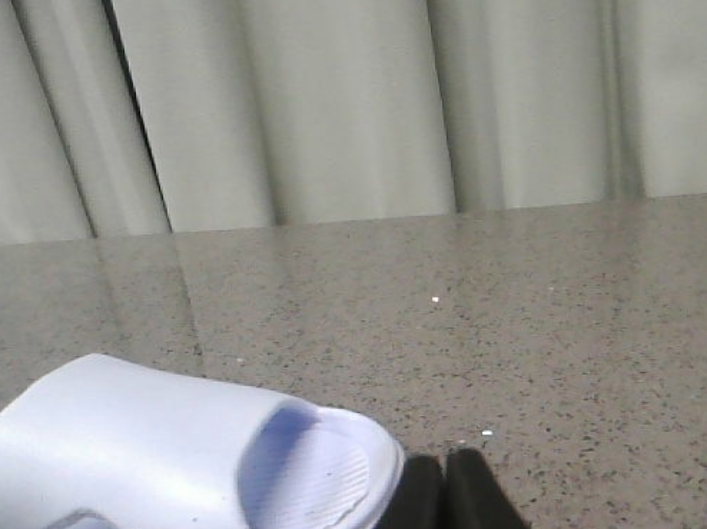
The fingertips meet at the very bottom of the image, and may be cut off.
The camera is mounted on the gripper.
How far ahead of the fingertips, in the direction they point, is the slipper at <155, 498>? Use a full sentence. Looking down the gripper's axis, the fingertips are behind the slipper at <155, 498> by 80 millimetres.
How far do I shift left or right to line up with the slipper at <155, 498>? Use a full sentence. With respect to the gripper tips, the lateral displacement of the slipper at <155, 498> is 86 millimetres to the left.
